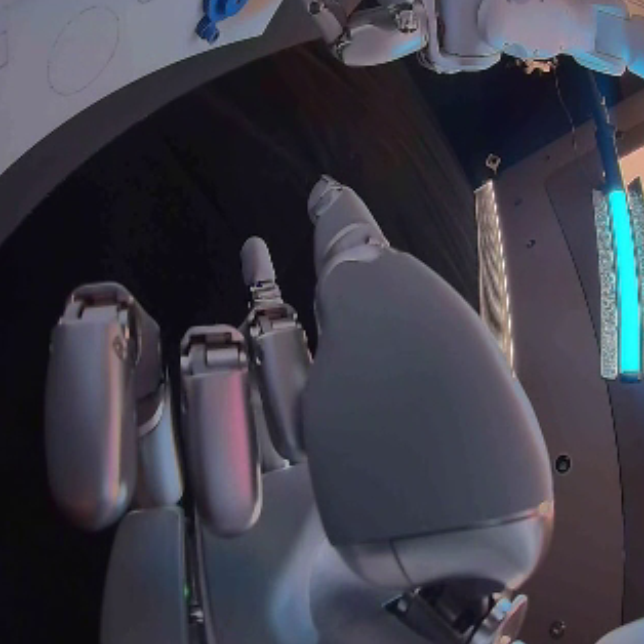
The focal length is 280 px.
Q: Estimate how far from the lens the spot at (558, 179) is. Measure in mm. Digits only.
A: 1921
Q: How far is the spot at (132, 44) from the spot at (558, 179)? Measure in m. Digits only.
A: 3.152
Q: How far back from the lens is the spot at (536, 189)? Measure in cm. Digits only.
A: 210.0
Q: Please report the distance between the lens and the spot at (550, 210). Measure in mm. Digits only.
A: 1886
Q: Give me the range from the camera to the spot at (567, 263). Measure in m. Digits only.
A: 1.593
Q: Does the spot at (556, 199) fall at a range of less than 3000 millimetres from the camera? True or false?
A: True
